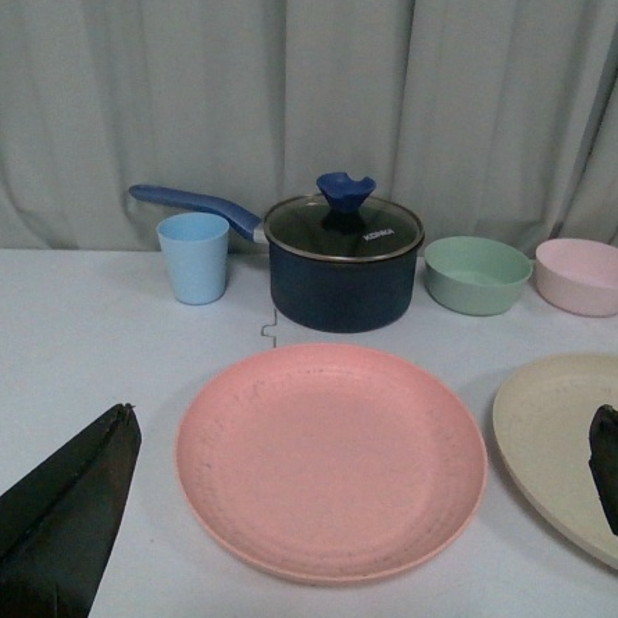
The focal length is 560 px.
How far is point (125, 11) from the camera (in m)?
0.54
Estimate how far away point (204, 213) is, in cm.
61.8
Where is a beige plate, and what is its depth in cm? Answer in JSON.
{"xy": [547, 403], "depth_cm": 46.9}
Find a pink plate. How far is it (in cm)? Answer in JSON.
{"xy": [332, 464], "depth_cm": 42.1}
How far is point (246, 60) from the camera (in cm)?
56.4
